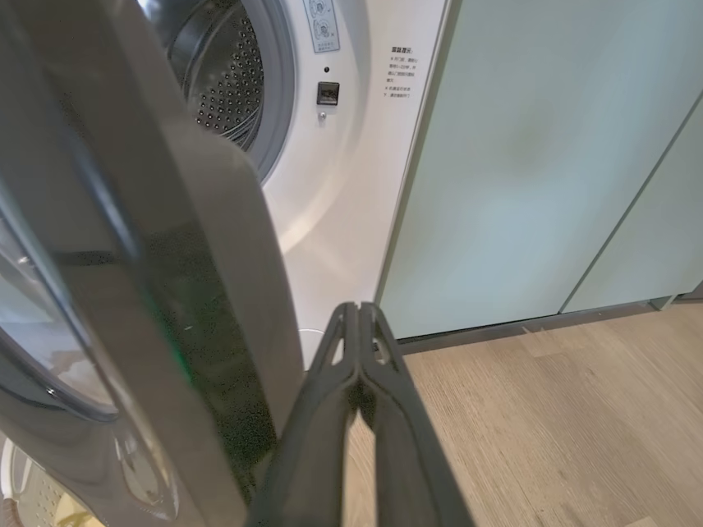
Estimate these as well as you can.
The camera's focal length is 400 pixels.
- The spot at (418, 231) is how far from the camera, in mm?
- Its depth is about 544 millimeters.
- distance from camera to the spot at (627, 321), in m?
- 0.981 meters, roughly.
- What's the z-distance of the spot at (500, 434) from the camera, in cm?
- 70.0 centimeters from the camera.
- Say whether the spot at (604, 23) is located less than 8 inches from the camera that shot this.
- nope
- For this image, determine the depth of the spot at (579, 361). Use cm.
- It's 85.7 centimeters away.
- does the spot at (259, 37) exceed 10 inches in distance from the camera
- yep
